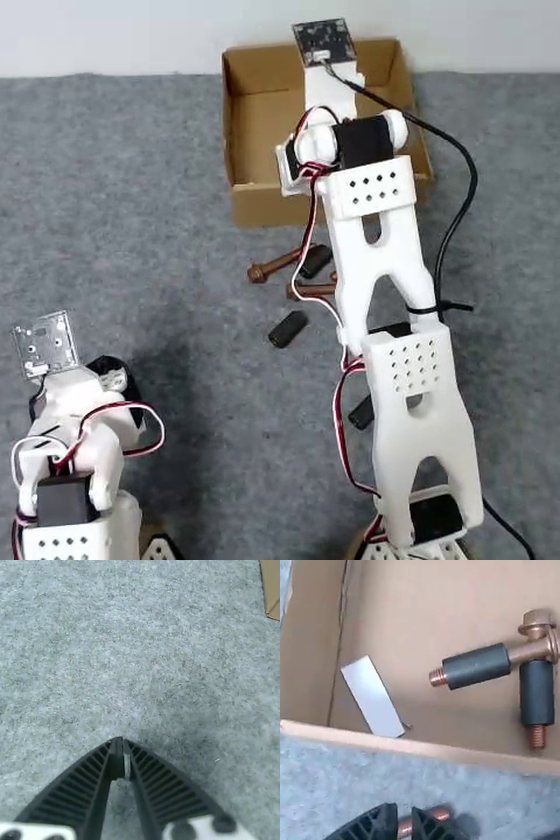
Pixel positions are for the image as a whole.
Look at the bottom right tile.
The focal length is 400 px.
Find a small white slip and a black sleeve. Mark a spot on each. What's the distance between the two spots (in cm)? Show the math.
Small white slip: pixel (371, 698), depth: about 23.2 cm
Black sleeve: pixel (480, 668), depth: about 21.4 cm
Difference in the image plane: about 6.2 cm
Depth difference = 23.2 - 21.4 = 1.8 cm
Straight-line distance = sqrt(difference in the image plane^2 + depth difference^2) = sqrt(6.2^2 + 1.8^2) = 6.5 cm
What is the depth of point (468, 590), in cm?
23.6
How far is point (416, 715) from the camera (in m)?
0.232
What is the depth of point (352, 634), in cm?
23.5
